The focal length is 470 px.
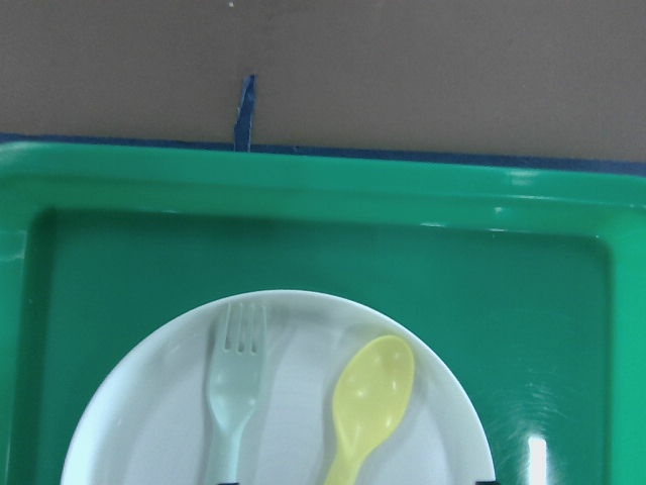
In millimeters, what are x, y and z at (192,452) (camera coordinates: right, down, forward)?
(-60, 95, 215)

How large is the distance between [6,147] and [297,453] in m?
0.184

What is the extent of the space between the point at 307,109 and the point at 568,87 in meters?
0.134

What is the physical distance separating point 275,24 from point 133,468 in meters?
0.221

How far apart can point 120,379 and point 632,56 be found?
29.7cm

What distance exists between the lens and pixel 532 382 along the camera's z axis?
228mm

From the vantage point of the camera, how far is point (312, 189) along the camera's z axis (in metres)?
0.201

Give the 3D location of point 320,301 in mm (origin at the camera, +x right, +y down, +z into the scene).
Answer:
(-1, 26, 213)

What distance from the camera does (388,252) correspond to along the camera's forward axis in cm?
22.9

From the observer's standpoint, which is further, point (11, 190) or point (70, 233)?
point (70, 233)

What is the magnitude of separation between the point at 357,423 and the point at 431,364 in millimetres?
43

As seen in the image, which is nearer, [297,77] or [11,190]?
[11,190]

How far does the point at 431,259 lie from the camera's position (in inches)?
9.05

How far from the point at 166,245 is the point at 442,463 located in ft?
0.543

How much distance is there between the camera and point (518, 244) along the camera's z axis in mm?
232

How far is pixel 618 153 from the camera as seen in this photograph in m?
0.239

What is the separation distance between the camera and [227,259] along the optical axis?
0.226m

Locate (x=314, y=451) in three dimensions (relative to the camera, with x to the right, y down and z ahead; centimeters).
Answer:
(-0.4, 9.5, 21.8)

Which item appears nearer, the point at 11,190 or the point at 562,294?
the point at 11,190

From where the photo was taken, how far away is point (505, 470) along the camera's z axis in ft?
0.737

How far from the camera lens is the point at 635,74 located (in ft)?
0.793
